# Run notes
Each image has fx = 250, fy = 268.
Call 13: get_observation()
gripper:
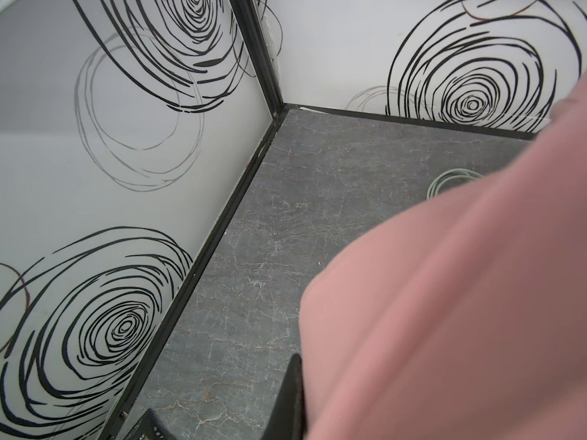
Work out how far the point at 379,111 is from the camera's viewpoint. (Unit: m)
0.550 meters

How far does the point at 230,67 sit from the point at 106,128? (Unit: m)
0.262 meters

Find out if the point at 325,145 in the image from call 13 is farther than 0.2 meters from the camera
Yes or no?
yes

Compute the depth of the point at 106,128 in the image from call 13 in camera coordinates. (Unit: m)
0.339 meters

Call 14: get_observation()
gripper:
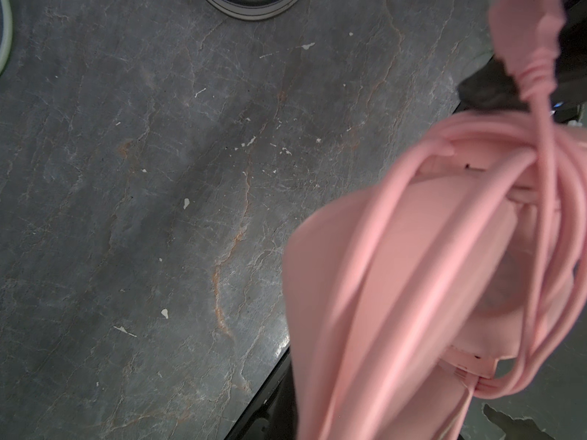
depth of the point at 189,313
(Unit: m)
0.286 meters

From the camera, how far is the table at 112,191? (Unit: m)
0.280 meters

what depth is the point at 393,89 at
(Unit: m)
0.300 meters

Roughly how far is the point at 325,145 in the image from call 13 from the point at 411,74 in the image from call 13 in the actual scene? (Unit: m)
0.204 meters

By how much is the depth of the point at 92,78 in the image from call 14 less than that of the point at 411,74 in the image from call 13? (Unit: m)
0.191 meters

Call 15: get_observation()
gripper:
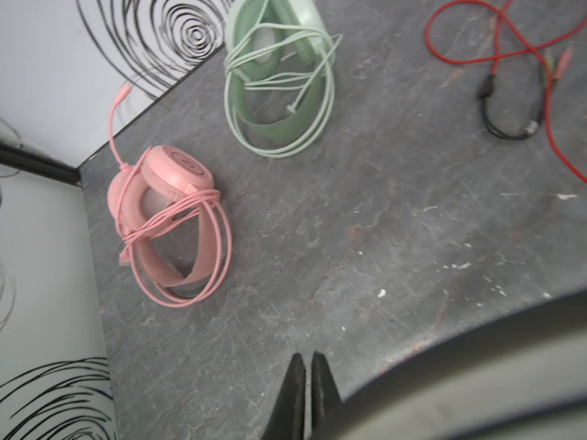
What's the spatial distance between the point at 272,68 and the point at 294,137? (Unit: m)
0.124 meters

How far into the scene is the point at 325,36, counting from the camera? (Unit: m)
0.332 meters

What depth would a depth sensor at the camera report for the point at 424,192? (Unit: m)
0.306 meters

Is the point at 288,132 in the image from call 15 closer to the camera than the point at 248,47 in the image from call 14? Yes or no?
no

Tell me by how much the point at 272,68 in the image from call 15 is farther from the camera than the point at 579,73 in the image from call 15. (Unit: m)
0.149 meters

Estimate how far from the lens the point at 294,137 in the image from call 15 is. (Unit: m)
0.389 meters

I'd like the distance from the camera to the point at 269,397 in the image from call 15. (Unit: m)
0.329 meters

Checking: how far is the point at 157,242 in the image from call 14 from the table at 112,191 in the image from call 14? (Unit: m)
0.069 meters

